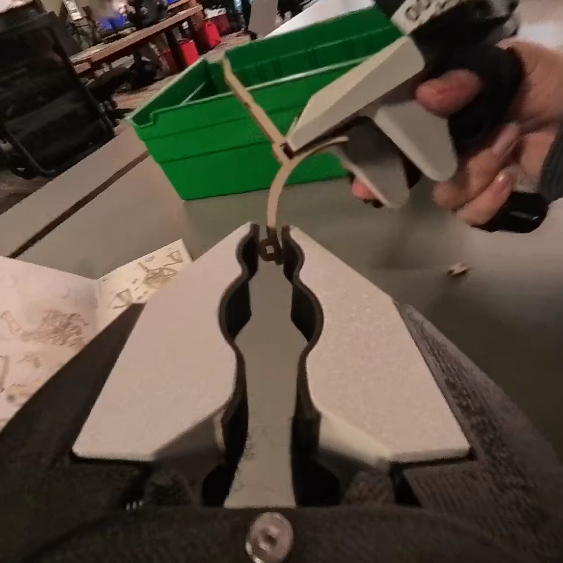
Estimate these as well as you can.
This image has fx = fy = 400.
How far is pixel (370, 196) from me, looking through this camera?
Somewhere near 206 mm.

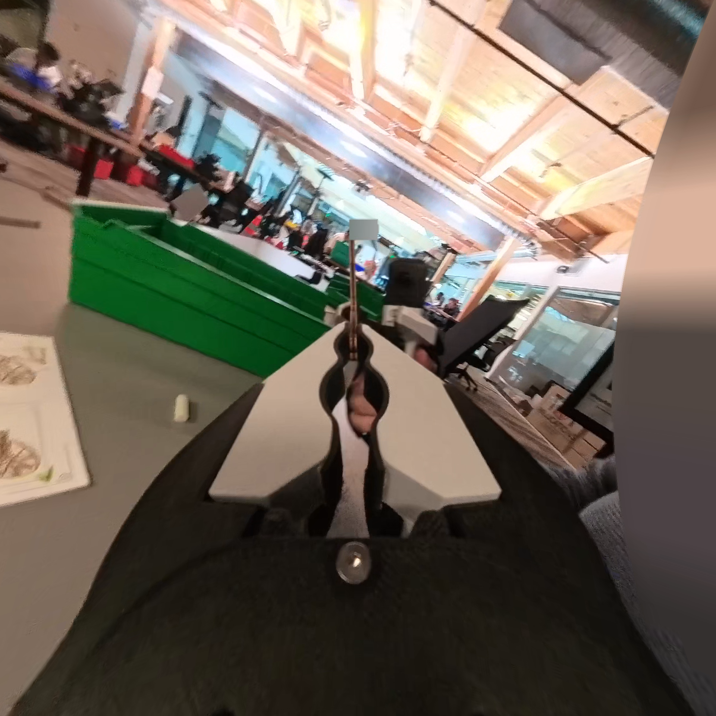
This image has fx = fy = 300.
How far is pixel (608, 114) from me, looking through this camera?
Somewhere near 3082 mm.

